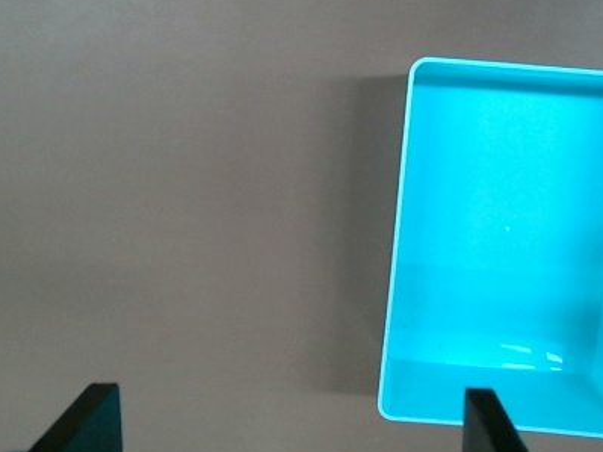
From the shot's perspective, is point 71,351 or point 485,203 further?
point 71,351

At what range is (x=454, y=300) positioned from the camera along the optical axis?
0.576 m

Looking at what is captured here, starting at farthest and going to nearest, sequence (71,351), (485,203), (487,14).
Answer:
(71,351) > (485,203) > (487,14)

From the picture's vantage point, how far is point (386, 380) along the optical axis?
540mm

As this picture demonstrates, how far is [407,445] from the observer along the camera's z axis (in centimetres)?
61.3

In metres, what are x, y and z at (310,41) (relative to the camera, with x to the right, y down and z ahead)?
(0.009, -0.171, 0.530)

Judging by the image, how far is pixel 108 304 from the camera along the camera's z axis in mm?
611

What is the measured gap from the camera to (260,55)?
1.764ft

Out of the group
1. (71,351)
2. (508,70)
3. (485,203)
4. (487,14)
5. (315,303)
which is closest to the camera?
(508,70)

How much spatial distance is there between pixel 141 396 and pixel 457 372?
0.325m

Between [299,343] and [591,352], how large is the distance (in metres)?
0.291

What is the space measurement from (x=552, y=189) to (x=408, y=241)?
5.69 inches

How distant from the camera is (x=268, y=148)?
0.558 m

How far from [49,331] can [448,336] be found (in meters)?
0.407

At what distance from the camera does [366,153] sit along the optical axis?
1.800 feet

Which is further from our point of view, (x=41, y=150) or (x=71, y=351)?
(x=71, y=351)

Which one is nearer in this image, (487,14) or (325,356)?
(487,14)

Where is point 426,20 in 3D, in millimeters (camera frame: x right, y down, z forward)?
(114, -188, 516)

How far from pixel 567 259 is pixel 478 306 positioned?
97 millimetres

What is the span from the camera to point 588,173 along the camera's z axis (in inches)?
21.00

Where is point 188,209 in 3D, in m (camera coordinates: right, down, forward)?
(-0.110, -0.017, 0.579)

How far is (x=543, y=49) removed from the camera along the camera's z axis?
511 mm

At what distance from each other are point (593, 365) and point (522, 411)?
4.27 inches
